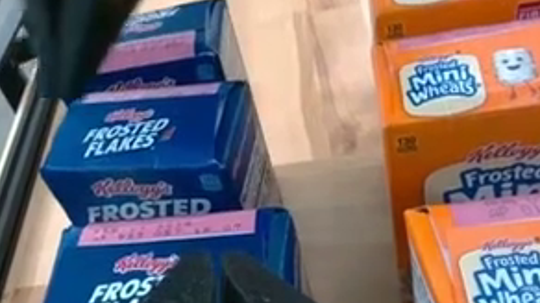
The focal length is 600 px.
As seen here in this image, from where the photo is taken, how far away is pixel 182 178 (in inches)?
7.78

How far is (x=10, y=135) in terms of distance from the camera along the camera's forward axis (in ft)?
1.561

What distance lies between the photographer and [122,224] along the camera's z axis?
0.176m

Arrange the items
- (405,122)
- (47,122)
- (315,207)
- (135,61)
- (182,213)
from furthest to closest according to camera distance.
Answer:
(47,122), (315,207), (135,61), (182,213), (405,122)

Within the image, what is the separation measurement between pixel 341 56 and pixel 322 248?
0.216 meters

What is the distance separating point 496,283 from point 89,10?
0.133m

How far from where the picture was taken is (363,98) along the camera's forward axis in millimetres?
443

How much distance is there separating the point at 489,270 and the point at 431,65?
0.074 meters

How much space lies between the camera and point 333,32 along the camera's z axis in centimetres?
50.5

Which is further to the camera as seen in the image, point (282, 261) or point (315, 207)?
point (315, 207)

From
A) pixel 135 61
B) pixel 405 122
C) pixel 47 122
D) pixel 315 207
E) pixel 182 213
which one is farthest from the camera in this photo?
pixel 47 122

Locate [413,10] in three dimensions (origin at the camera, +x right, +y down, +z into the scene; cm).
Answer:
(4.9, -5.0, 22.6)

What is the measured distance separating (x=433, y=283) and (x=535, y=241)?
0.024 metres

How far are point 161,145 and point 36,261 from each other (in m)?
0.246

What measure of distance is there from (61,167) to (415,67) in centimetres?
12.0

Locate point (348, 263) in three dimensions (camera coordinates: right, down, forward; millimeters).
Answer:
(36, 54, 298)

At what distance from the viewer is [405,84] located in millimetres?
195

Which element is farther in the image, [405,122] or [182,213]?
[182,213]

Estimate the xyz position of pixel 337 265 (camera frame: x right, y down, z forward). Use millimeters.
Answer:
(31, 55, 298)

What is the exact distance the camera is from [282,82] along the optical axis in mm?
473

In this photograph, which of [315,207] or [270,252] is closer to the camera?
[270,252]

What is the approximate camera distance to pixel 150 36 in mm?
247

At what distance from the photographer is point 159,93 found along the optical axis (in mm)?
215
